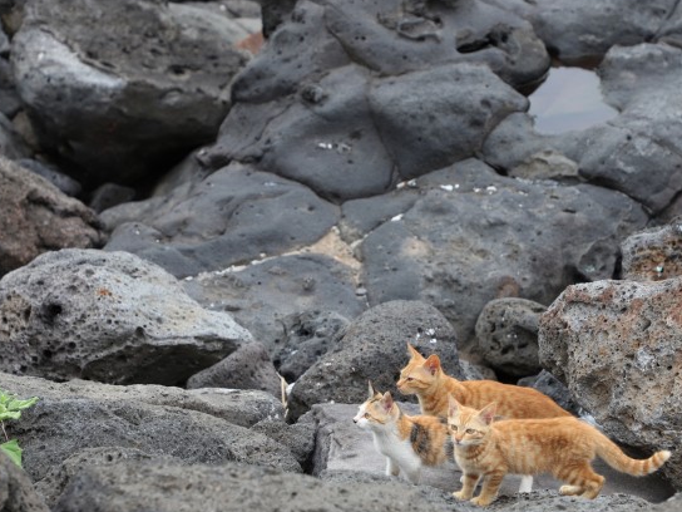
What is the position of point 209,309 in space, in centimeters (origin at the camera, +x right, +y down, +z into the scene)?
(-104, 42, 1331)

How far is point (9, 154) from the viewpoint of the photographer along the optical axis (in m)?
19.4

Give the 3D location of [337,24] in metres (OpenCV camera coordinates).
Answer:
(-0.03, -2.27, 16.46)

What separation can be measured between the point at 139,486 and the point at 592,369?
402 centimetres

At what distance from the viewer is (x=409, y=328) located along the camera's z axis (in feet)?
38.2

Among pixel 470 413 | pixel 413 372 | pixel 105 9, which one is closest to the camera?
pixel 470 413

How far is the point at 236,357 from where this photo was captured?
11790 millimetres

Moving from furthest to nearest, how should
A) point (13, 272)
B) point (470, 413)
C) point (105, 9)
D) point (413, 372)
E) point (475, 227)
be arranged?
point (105, 9)
point (475, 227)
point (13, 272)
point (413, 372)
point (470, 413)

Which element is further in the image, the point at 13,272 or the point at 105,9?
the point at 105,9

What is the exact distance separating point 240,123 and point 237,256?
2.12 m

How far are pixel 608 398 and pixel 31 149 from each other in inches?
461

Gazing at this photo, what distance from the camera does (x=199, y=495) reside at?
6.07m

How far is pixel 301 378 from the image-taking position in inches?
453

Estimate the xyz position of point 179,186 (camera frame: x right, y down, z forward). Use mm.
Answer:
(-1670, -721, 17431)

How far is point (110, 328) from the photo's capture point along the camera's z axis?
1137cm

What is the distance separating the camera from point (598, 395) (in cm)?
956

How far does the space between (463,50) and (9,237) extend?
470 cm

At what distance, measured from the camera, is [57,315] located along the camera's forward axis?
37.6ft

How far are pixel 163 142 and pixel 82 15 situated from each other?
1753mm

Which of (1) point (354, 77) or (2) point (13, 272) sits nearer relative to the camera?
(2) point (13, 272)

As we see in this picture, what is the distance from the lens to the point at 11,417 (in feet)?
26.9

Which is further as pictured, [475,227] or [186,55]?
[186,55]

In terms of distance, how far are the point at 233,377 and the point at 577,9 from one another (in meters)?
7.02
